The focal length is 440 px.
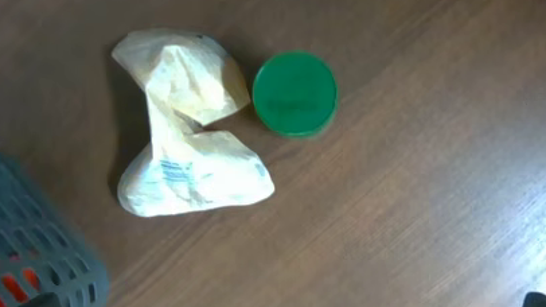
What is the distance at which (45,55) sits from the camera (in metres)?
0.46

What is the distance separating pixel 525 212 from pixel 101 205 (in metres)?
0.41

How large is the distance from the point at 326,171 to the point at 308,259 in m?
0.09

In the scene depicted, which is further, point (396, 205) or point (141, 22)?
point (141, 22)

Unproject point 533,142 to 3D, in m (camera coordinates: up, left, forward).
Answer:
(0.011, -0.245, 0.396)

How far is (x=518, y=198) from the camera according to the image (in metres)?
0.40

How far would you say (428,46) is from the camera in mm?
410

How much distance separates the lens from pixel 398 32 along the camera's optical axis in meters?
0.41

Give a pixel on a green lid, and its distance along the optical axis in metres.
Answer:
[295,93], 0.340 metres

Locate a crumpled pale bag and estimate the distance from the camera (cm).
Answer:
(186, 132), 37.5 cm

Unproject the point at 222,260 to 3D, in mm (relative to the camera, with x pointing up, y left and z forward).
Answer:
(-105, 48, 429)

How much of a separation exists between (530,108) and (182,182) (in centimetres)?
32.7

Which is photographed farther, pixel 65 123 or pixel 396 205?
pixel 65 123

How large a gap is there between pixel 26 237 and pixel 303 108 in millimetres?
253

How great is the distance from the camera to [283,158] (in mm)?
424

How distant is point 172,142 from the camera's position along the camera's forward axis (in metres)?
0.36

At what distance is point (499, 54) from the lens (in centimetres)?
40.2

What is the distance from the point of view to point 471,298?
39.9cm
